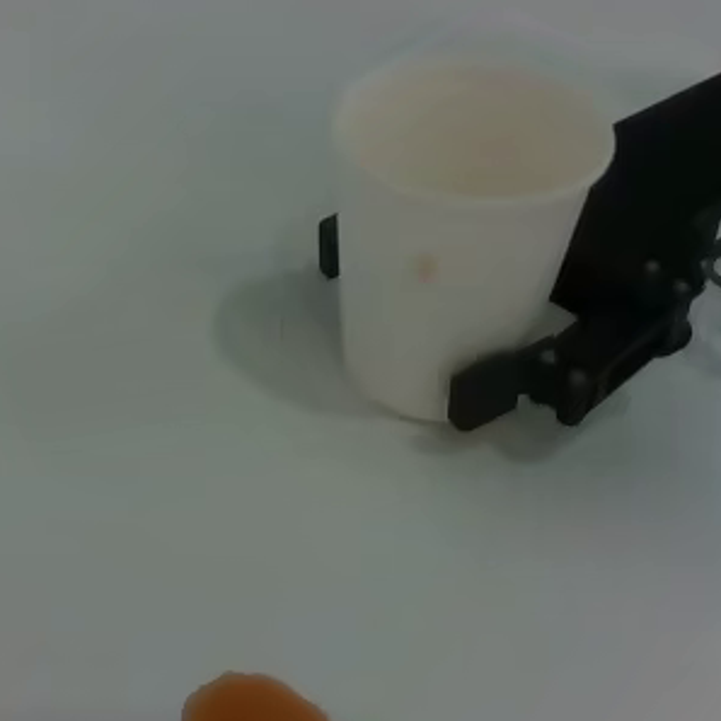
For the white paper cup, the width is 6.2 cm.
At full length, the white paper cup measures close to 9.8 cm.
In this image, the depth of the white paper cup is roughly 36.7 cm.
